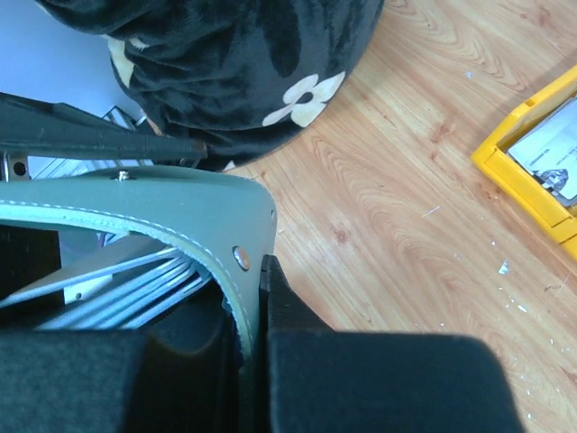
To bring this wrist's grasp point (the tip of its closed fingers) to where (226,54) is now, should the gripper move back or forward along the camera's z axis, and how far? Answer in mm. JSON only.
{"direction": "forward", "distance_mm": 192}

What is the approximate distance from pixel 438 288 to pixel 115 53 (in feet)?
1.40

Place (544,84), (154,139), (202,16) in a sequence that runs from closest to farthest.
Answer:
(154,139)
(202,16)
(544,84)

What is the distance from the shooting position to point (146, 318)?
92 mm

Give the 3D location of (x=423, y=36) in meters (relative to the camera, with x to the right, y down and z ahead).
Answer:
(0.170, -0.228, 0.495)

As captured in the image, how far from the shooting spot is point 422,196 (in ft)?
1.48

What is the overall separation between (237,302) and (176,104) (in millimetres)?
407

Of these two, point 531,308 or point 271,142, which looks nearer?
point 531,308

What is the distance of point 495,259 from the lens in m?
0.42

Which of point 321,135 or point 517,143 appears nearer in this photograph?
point 517,143

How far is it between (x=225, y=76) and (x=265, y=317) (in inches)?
12.55

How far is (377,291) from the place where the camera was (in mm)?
440

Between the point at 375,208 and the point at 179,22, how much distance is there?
0.29 metres

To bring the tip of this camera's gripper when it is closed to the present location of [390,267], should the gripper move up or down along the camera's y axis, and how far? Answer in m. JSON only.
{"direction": "down", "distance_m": 0.039}

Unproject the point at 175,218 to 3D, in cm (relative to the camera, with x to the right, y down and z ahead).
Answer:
(-2.7, 0.1, 9.2)

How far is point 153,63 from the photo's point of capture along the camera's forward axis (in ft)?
1.21

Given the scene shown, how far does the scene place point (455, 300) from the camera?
41.8 cm

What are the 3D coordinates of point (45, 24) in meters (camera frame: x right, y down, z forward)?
(-0.285, -0.225, 0.437)

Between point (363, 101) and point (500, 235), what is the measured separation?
22.4 cm

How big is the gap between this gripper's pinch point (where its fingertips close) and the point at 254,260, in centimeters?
3.7

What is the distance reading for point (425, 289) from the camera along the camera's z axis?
1.405ft

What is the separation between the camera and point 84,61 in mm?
504

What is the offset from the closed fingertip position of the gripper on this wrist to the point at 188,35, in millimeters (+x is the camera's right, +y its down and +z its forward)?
(-70, -168, 166)

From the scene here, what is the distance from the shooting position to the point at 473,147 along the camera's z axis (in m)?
0.45

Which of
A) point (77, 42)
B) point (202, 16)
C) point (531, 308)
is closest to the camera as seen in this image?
point (202, 16)

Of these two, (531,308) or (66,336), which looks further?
(531,308)

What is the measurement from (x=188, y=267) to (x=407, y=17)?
0.52 m
